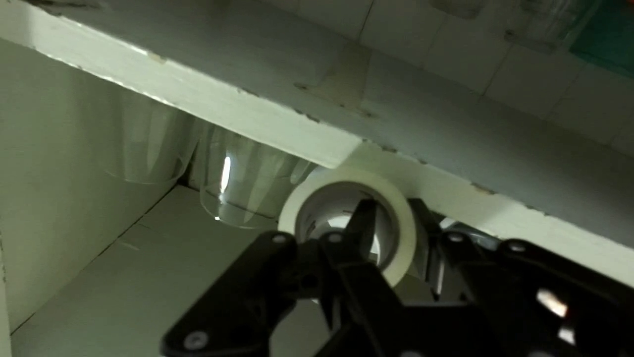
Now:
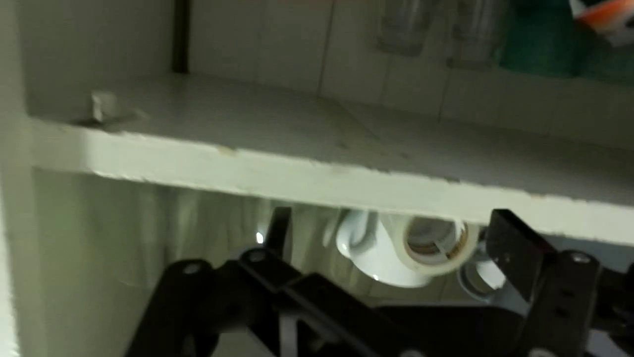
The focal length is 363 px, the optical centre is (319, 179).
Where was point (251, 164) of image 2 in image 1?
[178, 77]
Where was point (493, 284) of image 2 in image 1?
hidden
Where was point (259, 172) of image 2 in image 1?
[185, 88]
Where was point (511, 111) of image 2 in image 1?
[571, 109]
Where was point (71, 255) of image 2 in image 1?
[53, 131]
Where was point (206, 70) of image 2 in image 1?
out of view
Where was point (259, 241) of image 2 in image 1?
[225, 166]
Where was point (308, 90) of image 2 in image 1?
[347, 35]
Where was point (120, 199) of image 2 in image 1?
[104, 92]
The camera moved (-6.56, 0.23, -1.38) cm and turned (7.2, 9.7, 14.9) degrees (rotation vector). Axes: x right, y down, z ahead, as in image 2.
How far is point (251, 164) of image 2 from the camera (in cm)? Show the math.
In image 1: (178, 77)
Lens distortion: small
With the camera's turn undone = (178, 77) rotated by (-7.2, -9.7, -14.9) degrees = (88, 168)
Parallax in x = 88 - 251 = -163 px
Pixels from centre = 88 - 319 = -231 px
Depth = (focal length × move right - pixels from centre × move ahead) / parallax = (363 × (-6.56) - (-231) × (-1.38)) / (-163) = (-2381.28 - 318.78) / (-163) = -2700.06 / (-163) = 16.6 cm
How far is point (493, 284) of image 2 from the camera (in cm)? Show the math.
In image 1: hidden, so can't triangulate
Depth ≈ 31.9 cm
